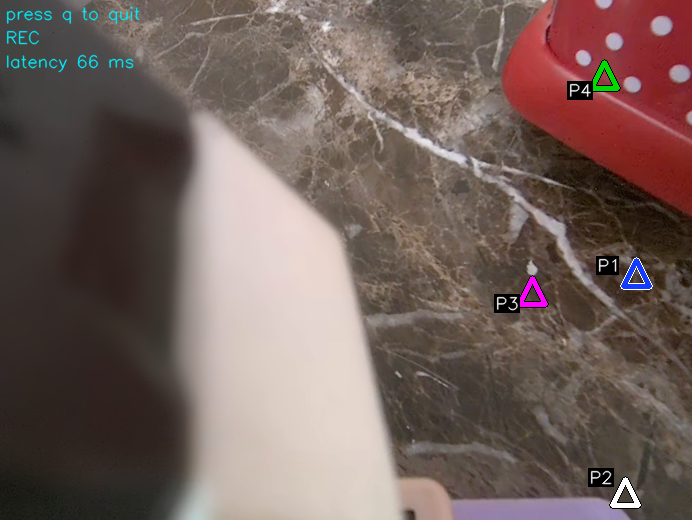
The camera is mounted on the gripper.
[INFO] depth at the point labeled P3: 20.1 centimetres.
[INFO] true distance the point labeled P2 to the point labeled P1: 8.1 centimetres.
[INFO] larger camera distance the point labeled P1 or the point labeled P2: The point labeled P1.
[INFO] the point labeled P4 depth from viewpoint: 18.2 centimetres.
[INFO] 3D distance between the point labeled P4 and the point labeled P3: 8.4 centimetres.
